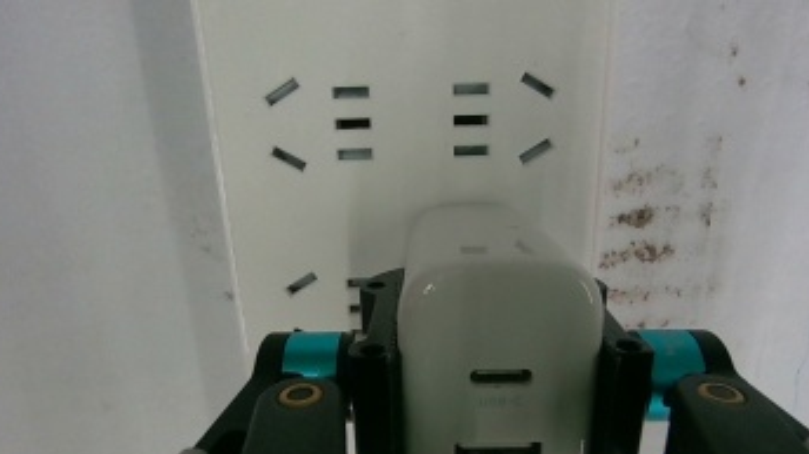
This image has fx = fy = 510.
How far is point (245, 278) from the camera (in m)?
0.119
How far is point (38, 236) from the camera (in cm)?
14.2
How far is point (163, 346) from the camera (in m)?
0.154
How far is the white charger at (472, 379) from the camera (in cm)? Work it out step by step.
True span ~ 2.9 cm
Endpoints: (405, 379), (593, 379)
Apparent span = 593 - 405 = 188 px
Distance from the camera = focal length * true span / apparent span = 510 * 2.9 / 188 = 7.9 cm
